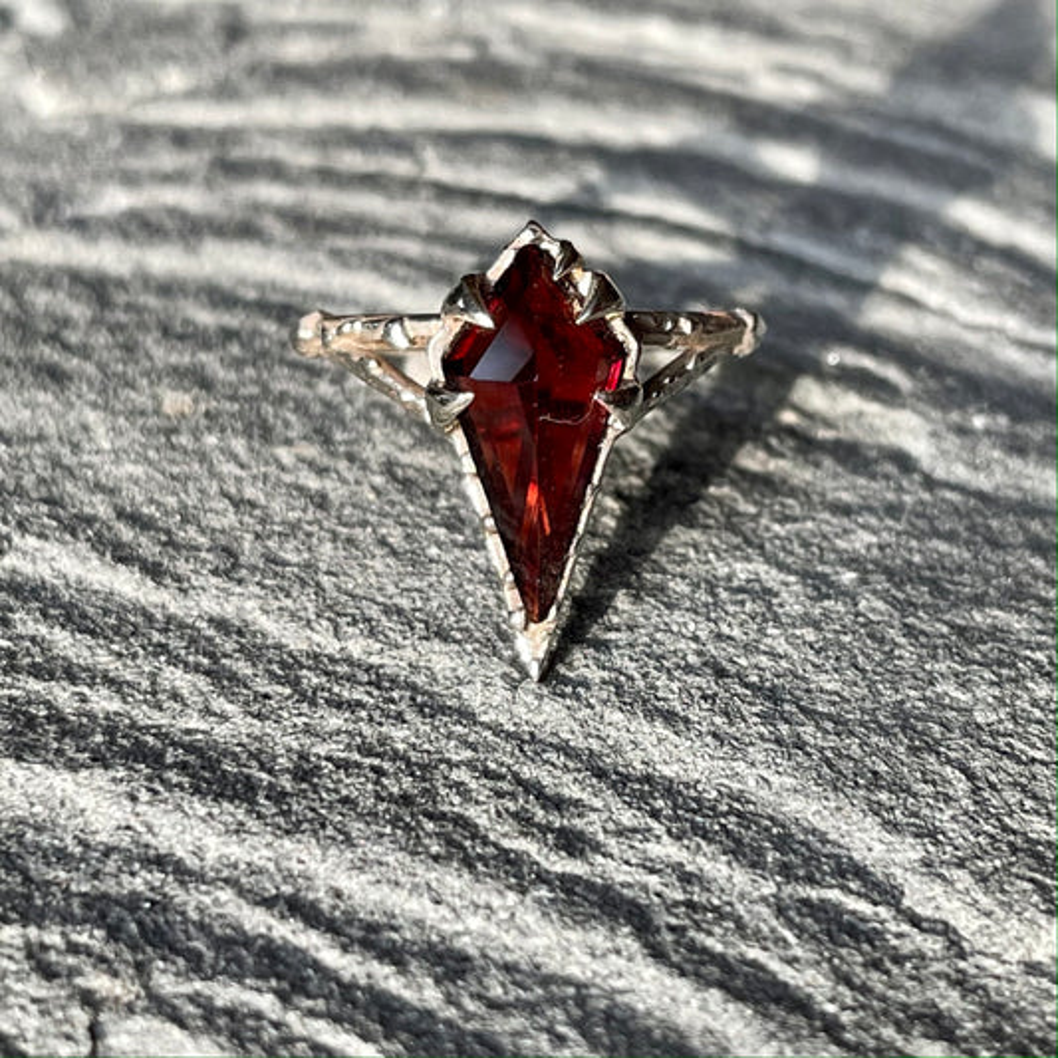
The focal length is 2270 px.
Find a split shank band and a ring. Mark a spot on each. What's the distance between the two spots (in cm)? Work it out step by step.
Split shank band: at (415, 336), depth ≈ 9.4 cm
Ring: at (530, 399), depth ≈ 9.4 cm
Offset in the image plane ≈ 0.5 cm
Depth offset = 9.4 − 9.4 = 0.0 cm
Total distance = √(offset in the image plane² + depth offset²) = √(0.5² + 0.0²) = 0.5 cm
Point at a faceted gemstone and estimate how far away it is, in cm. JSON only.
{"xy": [536, 417], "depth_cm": 9.4}
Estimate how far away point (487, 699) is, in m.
0.091
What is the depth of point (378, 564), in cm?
9.6
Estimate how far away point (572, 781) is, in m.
0.088
